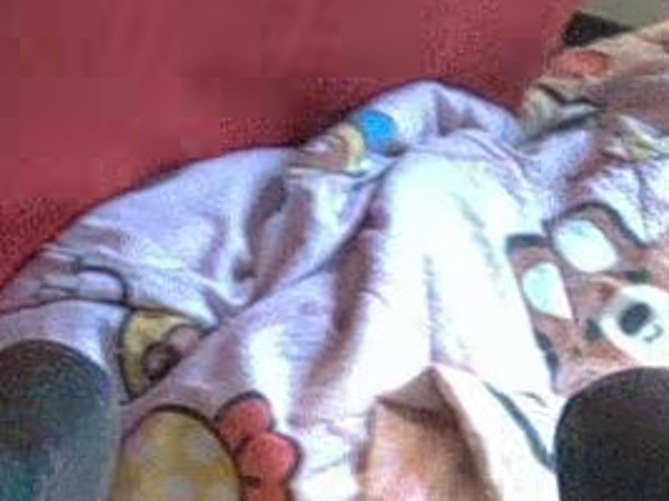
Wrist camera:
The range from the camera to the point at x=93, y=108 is 42.0 centimetres.
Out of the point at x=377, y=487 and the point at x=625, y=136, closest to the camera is the point at x=377, y=487.
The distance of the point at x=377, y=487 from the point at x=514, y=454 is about 5.6 centimetres.
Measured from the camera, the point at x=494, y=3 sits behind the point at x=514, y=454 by 27.3 centimetres.
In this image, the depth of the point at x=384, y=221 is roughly 51.6 centimetres.
